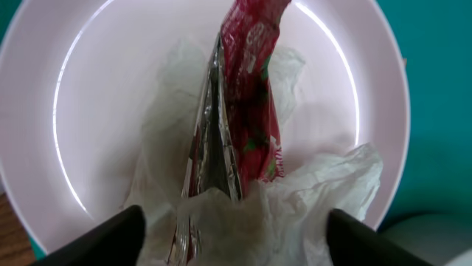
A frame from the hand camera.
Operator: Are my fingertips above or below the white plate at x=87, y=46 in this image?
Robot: Below
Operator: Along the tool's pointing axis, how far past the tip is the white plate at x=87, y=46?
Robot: 0.047 m
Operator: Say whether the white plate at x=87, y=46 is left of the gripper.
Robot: Yes
